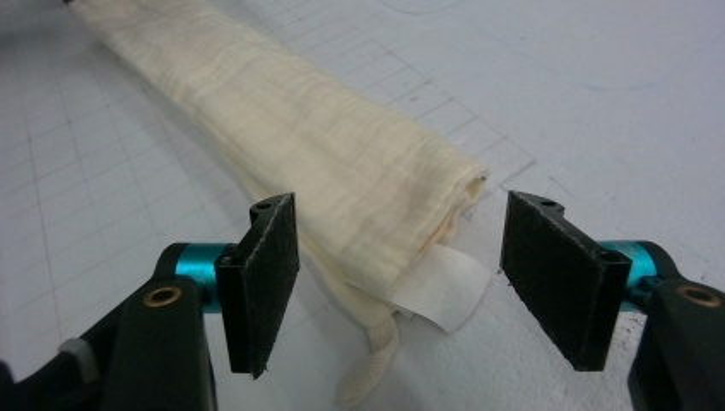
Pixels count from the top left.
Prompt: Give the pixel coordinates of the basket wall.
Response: Not in frame

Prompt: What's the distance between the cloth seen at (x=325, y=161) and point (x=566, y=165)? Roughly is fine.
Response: 11 centimeters

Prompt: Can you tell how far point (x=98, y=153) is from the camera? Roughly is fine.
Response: 21 centimeters

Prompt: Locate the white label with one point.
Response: (x=445, y=290)

